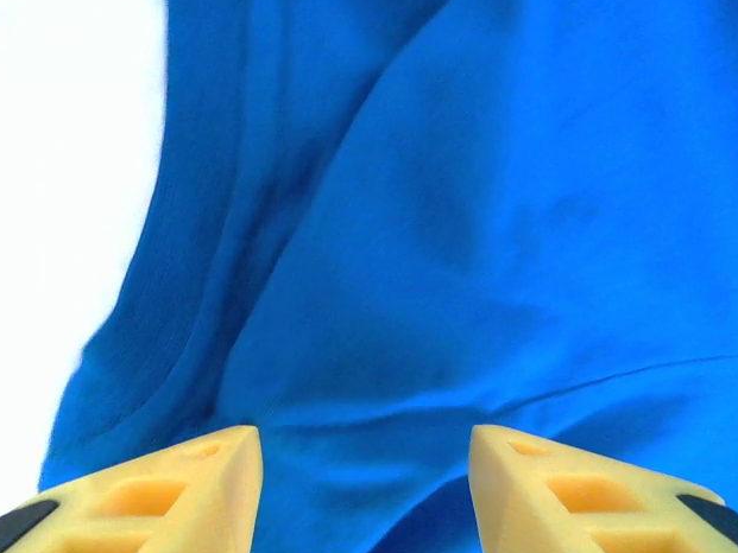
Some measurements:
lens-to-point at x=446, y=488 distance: 13.3 centimeters
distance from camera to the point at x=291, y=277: 11.3 centimeters
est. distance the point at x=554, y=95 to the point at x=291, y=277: 7.8 centimeters
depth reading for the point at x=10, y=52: 9.4 centimeters
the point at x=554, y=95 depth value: 11.3 centimeters
